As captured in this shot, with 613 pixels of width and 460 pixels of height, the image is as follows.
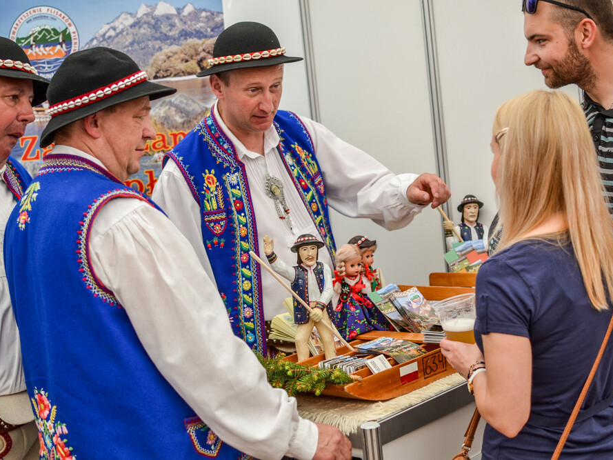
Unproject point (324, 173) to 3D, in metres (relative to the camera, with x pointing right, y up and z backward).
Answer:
(0.07, 0.23, -2.81)

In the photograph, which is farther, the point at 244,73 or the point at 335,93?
the point at 335,93

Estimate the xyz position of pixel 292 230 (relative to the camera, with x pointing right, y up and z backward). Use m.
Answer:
(-0.05, 0.00, -2.48)

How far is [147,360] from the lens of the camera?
1.53 metres

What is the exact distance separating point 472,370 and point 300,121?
149cm

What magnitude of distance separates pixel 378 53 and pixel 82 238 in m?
3.10

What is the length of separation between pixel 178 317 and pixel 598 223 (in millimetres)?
927

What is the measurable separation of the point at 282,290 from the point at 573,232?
117 centimetres

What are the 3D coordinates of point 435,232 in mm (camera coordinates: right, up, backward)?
(801, -17, -4241)

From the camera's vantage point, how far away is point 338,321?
2317 millimetres

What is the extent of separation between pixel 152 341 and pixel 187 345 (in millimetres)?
81

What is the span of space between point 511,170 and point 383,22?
292 centimetres

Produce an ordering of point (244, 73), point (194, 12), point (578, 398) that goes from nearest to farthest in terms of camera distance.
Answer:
point (578, 398)
point (244, 73)
point (194, 12)

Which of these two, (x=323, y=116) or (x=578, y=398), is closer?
(x=578, y=398)

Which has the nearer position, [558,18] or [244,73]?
[558,18]

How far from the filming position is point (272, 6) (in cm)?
404

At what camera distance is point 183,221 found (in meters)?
2.48

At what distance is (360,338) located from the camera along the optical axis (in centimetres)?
227

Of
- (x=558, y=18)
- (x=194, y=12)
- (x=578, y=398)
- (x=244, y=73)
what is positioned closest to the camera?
(x=578, y=398)

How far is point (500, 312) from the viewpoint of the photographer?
1389 mm

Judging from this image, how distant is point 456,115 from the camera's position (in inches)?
162

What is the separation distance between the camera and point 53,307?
151 cm

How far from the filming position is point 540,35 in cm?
203
